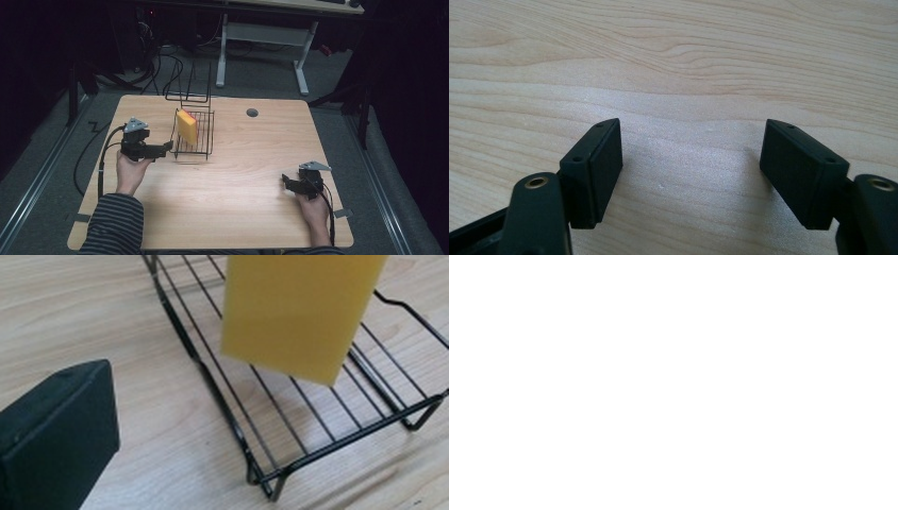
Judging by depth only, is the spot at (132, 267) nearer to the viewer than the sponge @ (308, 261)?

no

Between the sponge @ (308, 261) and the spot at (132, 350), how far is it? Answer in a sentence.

Measured point to point, the spot at (132, 350) and the sponge @ (308, 261) are 15.1 cm apart.

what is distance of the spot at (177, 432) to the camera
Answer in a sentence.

The spot at (177, 432) sits 24.7 cm from the camera.

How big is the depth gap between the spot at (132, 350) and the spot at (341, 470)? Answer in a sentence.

From the camera, the spot at (132, 350) is more distant than the spot at (341, 470) by 4.2 cm.

